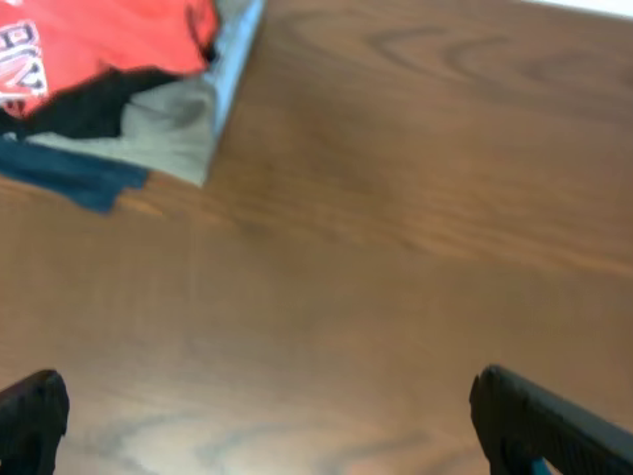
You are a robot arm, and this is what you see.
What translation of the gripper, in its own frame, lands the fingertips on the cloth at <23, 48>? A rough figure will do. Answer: Left: 8 inches, up: 2 inches and forward: 12 inches
